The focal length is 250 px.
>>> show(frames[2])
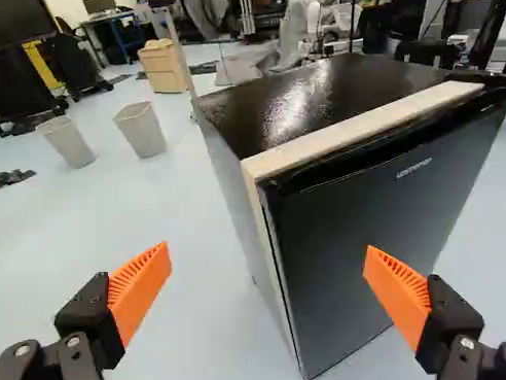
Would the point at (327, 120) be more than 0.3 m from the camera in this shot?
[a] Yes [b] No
a
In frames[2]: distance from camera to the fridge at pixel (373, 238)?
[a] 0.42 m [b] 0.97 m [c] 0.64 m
a
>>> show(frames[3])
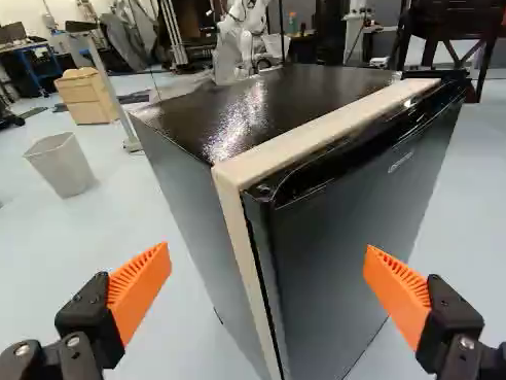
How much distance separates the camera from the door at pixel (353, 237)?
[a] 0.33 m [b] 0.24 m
a
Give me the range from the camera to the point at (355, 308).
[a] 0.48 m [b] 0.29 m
a
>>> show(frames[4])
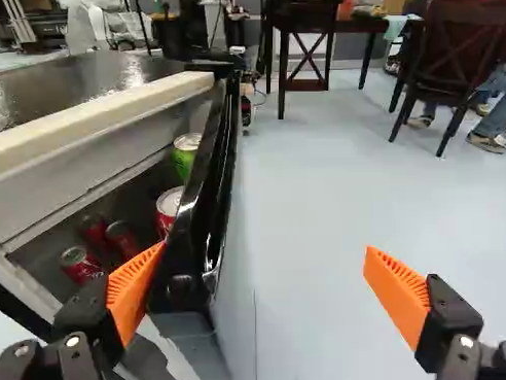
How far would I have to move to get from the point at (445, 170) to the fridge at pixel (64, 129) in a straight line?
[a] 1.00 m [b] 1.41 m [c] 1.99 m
c
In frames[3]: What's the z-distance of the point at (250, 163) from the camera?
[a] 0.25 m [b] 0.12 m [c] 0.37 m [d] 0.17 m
a
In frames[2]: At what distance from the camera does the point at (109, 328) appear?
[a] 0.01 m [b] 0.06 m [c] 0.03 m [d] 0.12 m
d
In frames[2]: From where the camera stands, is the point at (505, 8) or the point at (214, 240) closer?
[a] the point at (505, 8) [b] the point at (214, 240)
b
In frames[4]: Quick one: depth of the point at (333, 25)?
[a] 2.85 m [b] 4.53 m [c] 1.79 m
c
